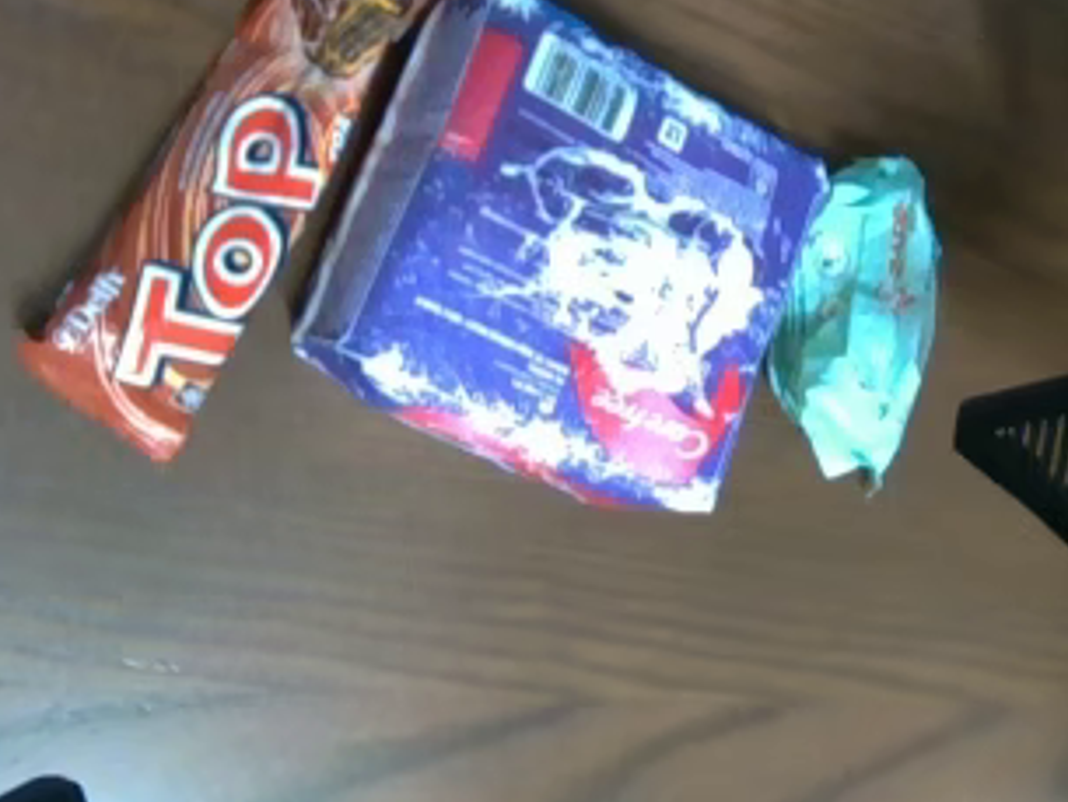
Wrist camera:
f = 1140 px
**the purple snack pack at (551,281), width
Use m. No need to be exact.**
0.13 m.

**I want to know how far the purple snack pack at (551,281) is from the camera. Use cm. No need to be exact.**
32 cm.

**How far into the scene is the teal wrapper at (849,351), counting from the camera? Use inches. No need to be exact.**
15 in.

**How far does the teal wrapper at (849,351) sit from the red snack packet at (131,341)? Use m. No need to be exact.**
0.22 m.

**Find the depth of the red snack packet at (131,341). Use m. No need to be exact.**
0.30 m.

